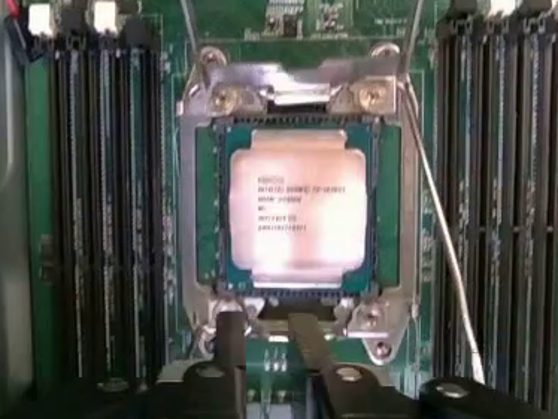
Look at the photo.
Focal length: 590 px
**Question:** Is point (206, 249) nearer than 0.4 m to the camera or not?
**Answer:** Yes.

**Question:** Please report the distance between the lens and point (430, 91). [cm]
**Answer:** 18.8 cm.

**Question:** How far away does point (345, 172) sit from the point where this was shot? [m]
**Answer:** 0.185 m.

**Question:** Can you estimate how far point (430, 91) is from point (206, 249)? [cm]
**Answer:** 8.8 cm.

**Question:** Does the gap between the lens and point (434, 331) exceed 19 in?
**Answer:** No.

